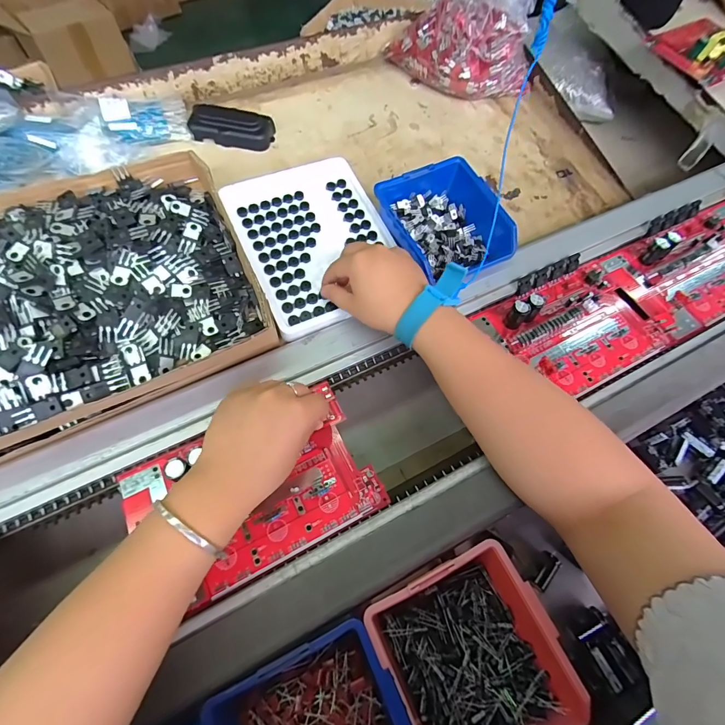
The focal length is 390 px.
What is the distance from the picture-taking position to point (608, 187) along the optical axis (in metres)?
0.54

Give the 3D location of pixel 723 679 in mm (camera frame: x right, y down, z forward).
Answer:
(164, 145, 178)

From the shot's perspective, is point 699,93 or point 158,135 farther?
point 699,93

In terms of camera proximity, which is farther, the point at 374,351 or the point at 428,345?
the point at 374,351

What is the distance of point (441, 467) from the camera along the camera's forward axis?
16.99 inches

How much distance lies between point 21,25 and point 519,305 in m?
2.01

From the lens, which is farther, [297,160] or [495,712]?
[297,160]

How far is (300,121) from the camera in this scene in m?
0.54

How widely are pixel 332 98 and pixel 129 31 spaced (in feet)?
7.78

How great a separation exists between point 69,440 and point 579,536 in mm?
409

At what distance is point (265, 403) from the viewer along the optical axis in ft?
0.90

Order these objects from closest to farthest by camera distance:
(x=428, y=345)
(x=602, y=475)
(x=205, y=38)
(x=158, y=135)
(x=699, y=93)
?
(x=602, y=475)
(x=428, y=345)
(x=158, y=135)
(x=699, y=93)
(x=205, y=38)

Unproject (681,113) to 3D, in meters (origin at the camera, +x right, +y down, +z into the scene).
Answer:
(0.498, -0.389, 0.608)

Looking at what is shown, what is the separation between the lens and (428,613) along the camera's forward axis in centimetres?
30.6

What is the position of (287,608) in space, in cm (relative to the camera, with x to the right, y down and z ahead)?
(-5.5, 18.1, 28.7)

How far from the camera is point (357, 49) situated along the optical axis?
0.58 metres

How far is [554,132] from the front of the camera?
0.57 meters

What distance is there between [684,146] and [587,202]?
0.25m

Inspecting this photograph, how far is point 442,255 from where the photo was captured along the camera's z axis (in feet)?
1.44

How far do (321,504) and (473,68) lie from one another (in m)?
0.58

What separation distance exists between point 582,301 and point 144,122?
1.849 feet

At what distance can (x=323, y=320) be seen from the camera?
40.1 centimetres

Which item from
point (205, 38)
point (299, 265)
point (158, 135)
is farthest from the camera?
point (205, 38)
